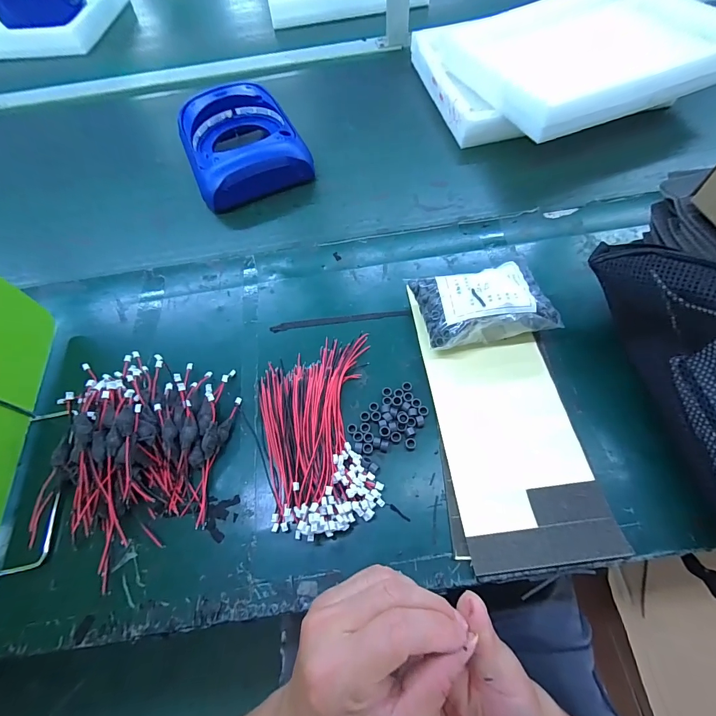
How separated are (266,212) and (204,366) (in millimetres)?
255

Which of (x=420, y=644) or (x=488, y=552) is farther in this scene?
(x=488, y=552)

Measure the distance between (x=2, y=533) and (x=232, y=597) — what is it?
8.82 inches

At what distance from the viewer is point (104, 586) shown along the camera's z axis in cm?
30.0

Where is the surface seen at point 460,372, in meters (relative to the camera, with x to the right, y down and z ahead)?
(0.106, 0.015, 0.375)

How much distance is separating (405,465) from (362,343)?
13.9cm

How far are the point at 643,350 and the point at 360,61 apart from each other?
694 millimetres

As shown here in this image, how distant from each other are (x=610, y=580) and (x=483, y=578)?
264 millimetres

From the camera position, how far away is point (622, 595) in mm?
422

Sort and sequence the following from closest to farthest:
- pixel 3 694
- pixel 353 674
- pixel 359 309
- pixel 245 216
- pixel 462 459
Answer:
1. pixel 353 674
2. pixel 462 459
3. pixel 359 309
4. pixel 245 216
5. pixel 3 694

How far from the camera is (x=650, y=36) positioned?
1.657ft

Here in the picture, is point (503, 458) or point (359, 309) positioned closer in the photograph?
point (503, 458)

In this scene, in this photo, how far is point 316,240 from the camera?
18.91 inches

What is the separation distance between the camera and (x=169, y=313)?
0.439 m

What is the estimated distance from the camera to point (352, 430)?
1.144 feet

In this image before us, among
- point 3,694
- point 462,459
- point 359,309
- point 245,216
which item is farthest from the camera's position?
point 3,694

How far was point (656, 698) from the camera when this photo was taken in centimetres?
37.7

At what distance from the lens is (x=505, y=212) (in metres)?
0.478

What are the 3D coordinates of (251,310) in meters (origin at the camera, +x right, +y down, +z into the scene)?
(-0.128, -0.058, 0.435)

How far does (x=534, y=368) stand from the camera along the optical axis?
369 mm

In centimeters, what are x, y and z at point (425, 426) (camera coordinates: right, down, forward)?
(6.5, 6.6, 35.2)

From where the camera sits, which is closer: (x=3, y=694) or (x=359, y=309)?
(x=359, y=309)

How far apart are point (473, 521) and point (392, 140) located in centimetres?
55.5
